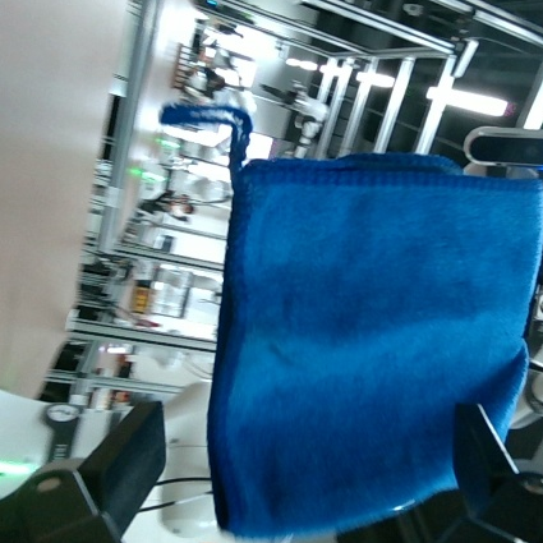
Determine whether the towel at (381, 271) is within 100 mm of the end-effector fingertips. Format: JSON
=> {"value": true}
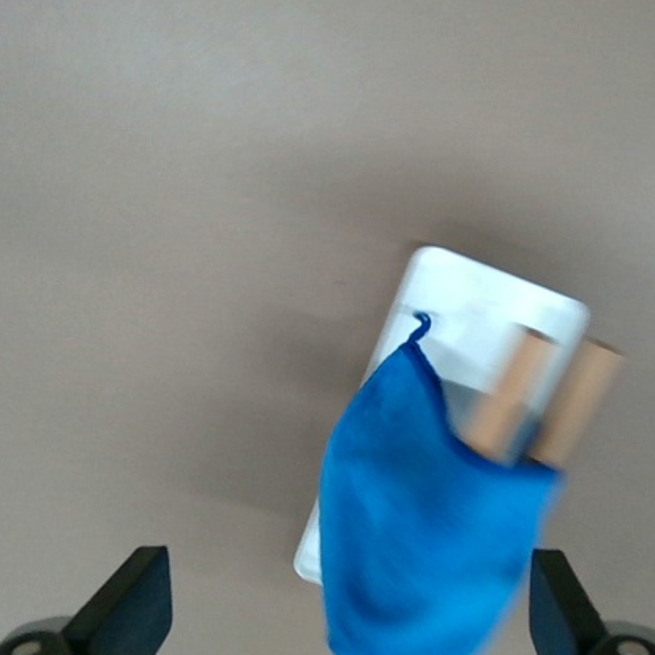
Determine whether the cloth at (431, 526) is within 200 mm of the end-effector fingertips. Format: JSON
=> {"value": true}
